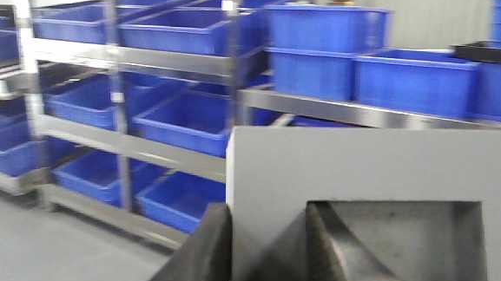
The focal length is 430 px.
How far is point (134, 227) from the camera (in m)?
1.837
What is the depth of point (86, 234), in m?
1.959
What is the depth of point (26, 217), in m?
2.070
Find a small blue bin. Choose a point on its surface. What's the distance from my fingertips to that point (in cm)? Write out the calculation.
Where the fingertips would meet: pixel (269, 231), depth ≈ 12.0 cm
Small blue bin: pixel (419, 81), depth ≈ 131.8 cm
Forward = object depth − fingertip depth = 131.8 − 12.0 = 119.8 cm
Right of the fingertips ≈ 46.2 cm
Down from the fingertips ≈ -16.4 cm
Distance = √(forward² + right² + down²) = √(119.8² + 46.2² + (-16.4)²) = 129.4 cm
